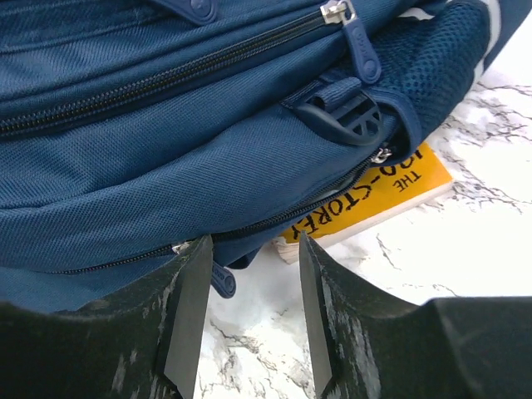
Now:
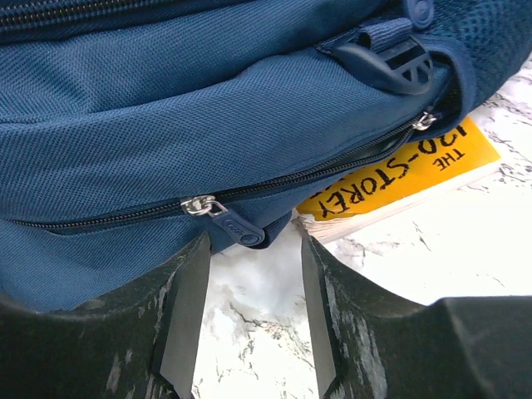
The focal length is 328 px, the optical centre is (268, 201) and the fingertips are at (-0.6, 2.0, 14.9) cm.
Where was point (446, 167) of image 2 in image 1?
[405, 188]
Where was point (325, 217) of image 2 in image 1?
[296, 238]
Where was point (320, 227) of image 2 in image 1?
[291, 248]
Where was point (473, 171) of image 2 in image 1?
[428, 192]
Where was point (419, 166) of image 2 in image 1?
[380, 188]
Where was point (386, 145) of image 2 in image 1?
[348, 181]
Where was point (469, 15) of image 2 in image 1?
[410, 71]
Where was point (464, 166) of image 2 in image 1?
[420, 188]
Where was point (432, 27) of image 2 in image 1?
[381, 79]
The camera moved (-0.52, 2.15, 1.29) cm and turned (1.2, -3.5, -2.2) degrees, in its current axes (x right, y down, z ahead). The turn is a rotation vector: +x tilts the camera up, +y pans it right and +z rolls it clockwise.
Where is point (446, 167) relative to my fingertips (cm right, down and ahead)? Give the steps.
Same point in image 1: (405, 188)
Lens distortion: small
With the camera's turn undone = (405, 188) rotated by (-1.2, 3.5, 2.2) degrees = (429, 200)
Parallax in y = 200 − 167 = 33 px
Pixels from centre = 200 − 201 = -1 px
Depth = (focal length × move down − pixels from centre × move ahead) ÷ parallax = (328 × 2.15 − (-1) × 1.29) ÷ 33 = (705.2 − (-1.29)) ÷ 33 = 706.49 ÷ 33 = 21.4 cm
Right of the camera ≈ 11.8 cm
Down from the camera ≈ -2.2 cm
Offset = (right, down, depth) − fingertips = (11.8, -2.2, 21.4) − (-0.6, 2.0, 14.9) = (12.4, -4.2, 6.5) cm
Is that point where the fingertips would close? no
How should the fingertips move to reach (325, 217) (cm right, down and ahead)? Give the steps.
Same point in image 1: (296, 238)
Lens distortion: small
With the camera's turn undone = (296, 238) rotated by (-1.2, 3.5, 2.2) degrees = (315, 247)
Parallax in y = 247 − 217 = 30 px
Pixels from centre = 247 − 201 = 46 px
Depth = (focal length × move down − pixels from centre × move ahead) ÷ parallax = (328 × 2.15 − 46 × 1.29) ÷ 30 = (705.2 − 59.34) ÷ 30 = 645.86 ÷ 30 = 21.5 cm
Right of the camera = (x − centre x) × depth ÷ focal length = (325 − 268) × 21.5 ÷ 328 = 3.7 cm
Down from the camera = (y − centre y) × depth ÷ focal length = (217 − 201) × 21.5 ÷ 328 = 1.0 cm
Offset = (right, down, depth) − fingertips = (3.7, 1.0, 21.5) − (-0.6, 2.0, 14.9) = (4.3, -1.0, 6.6) cm
Is that point where the fingertips would close? no
